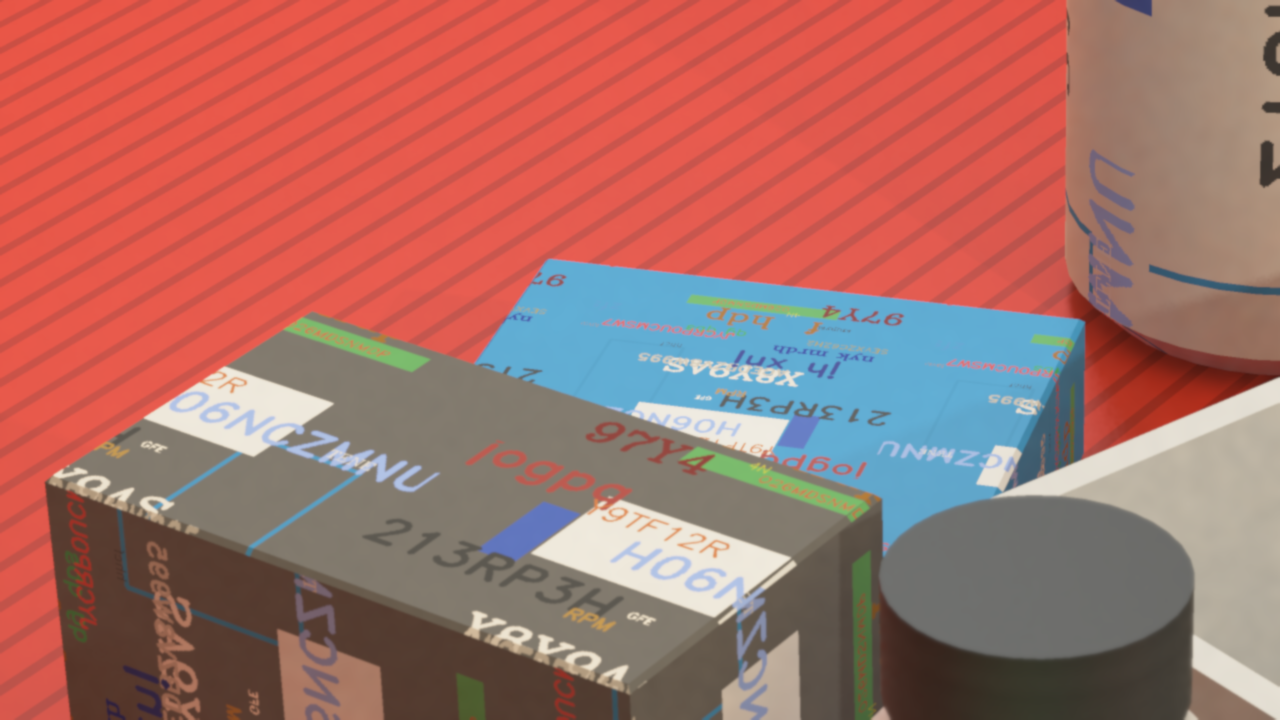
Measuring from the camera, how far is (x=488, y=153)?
87.0cm

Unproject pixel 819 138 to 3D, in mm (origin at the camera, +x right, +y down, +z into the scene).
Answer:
(32, -39, 870)

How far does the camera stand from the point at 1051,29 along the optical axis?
90.7 cm

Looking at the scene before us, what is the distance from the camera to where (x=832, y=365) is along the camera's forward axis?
745 millimetres

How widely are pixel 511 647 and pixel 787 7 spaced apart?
0.33 m

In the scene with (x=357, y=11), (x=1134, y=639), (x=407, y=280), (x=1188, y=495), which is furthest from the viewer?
(x=357, y=11)

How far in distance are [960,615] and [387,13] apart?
479mm

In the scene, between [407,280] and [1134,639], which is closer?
[1134,639]

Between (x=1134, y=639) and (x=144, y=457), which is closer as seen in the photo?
(x=1134, y=639)

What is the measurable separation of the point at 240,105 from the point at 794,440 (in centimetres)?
20.0

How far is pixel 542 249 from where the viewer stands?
2.744 ft

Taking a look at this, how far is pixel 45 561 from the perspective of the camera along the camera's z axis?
75.1cm

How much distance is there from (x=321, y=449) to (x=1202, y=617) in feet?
0.39

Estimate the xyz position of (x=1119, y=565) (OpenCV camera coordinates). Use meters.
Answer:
(0.046, 0.020, 0.466)

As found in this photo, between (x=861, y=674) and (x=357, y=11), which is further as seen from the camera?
(x=357, y=11)

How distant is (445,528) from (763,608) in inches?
1.73

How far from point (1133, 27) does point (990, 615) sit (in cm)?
31.9

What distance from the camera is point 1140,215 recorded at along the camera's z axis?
78.0 cm

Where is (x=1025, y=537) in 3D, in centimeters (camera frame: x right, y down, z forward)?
(3.7, 1.7, 47.1)

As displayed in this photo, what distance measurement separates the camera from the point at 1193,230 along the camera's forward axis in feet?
2.54

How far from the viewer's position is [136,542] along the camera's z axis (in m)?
0.64

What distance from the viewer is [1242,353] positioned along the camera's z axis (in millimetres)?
781

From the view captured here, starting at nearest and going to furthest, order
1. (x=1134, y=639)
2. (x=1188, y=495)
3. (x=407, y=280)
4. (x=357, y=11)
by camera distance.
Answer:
(x=1134, y=639), (x=1188, y=495), (x=407, y=280), (x=357, y=11)
